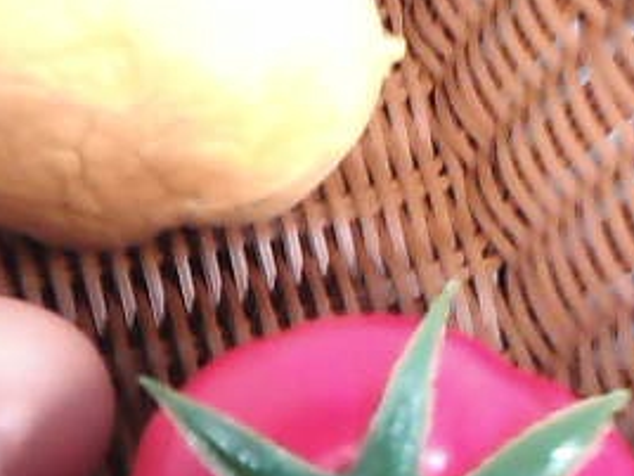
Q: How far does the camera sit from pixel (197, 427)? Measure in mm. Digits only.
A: 122
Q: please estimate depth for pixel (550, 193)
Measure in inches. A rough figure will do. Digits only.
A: 8
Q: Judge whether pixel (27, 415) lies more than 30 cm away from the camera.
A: No
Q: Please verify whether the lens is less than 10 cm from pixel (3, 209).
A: No
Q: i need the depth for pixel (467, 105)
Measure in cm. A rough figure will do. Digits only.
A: 22
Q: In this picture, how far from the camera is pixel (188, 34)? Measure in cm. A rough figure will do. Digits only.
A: 16
